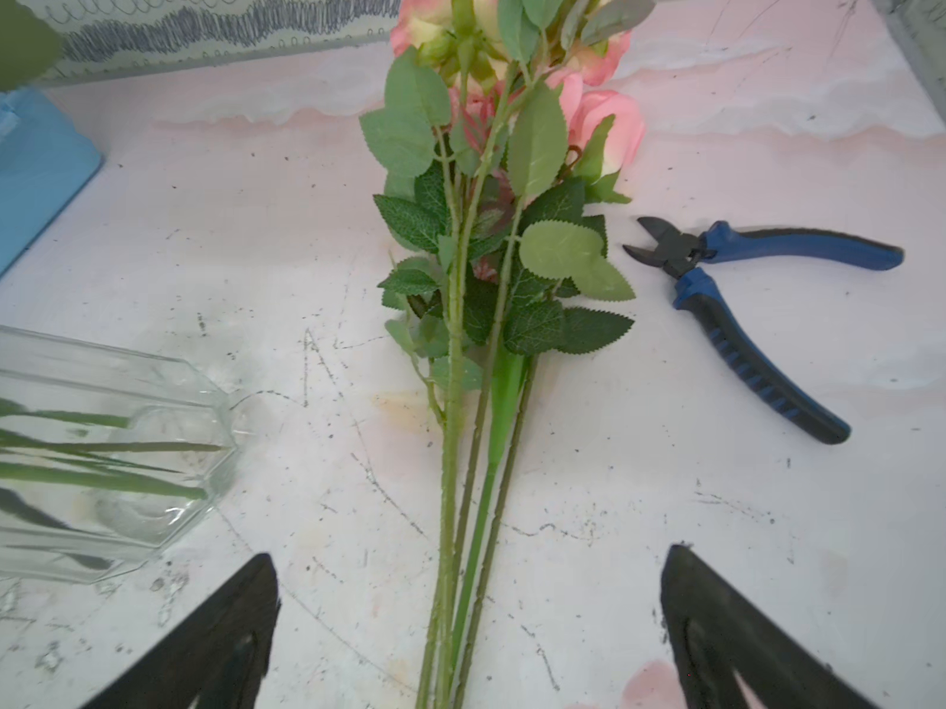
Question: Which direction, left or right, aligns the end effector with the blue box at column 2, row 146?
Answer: left

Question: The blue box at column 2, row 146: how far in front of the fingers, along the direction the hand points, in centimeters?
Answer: 24.3 centimeters

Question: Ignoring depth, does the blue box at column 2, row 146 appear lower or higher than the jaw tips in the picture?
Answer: higher

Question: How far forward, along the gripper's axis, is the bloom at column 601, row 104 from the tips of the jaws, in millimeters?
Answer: 217 millimeters

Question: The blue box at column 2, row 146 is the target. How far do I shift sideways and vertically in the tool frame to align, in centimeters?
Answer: left: 32.8 centimeters and up: 8.1 centimeters

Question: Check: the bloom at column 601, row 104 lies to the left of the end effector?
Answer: no

